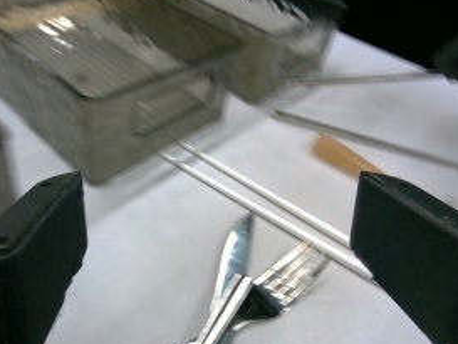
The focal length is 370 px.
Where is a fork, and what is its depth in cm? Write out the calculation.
Pixel: (257, 302)
Endpoints: (234, 282), (261, 319)
Span in the image = √((261 - 234)² + (319 - 282)²) = 46 px
Real span ≈ 2.5 cm
Distance = focal length × real span / span in the image = 370 × 2.5 / 46 = 20.1 cm
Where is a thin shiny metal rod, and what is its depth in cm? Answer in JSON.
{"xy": [311, 220], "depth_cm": 26.6}
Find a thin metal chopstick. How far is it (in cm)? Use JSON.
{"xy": [284, 116], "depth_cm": 36.4}
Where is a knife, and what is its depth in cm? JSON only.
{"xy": [237, 247], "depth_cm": 23.6}
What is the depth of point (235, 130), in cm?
33.8
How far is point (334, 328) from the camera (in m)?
0.212
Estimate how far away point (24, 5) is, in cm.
40.7
